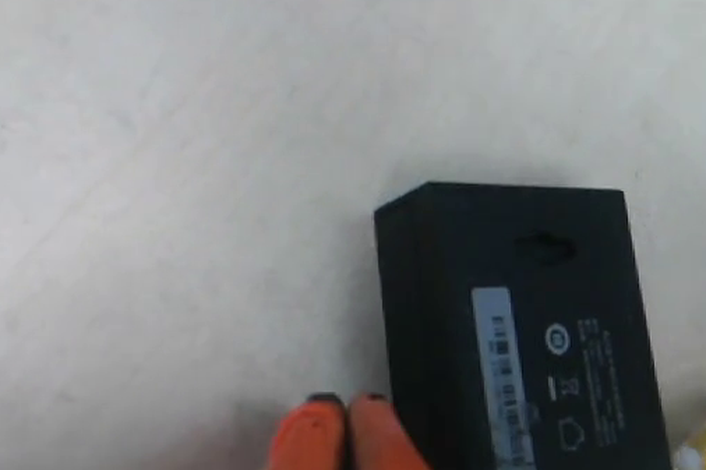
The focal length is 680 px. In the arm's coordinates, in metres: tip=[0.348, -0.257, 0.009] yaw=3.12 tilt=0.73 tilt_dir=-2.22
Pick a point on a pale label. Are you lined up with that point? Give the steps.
Pale label: pixel (507, 396)
Going straight down, the gripper lands at: (323, 440)
Gap right in the picture ≈ 0.023 m
Gap up in the picture ≈ 0.007 m
Picture right, in the arm's axes = (cos(yaw), sin(yaw)) = (cos(3.12), sin(3.12)) = (-1.000, 0.022)
Picture up, in the arm's axes = (-sin(yaw), cos(yaw)) = (-0.022, -1.000)
Move = gap right × picture right + gap up × picture up = 0.023 × (-1.000, 0.022) + 0.007 × (-0.022, -1.000) = (-0.023, -0.006) m
Target = tip + move = (0.348, -0.257) + (-0.023, -0.006) = (0.325, -0.263) m
Length of the move = √((-0.023)² + (-0.006)²) = 0.024 m
Lined up (within 0.02 m)? 0.024 ≥ 0.02, so no
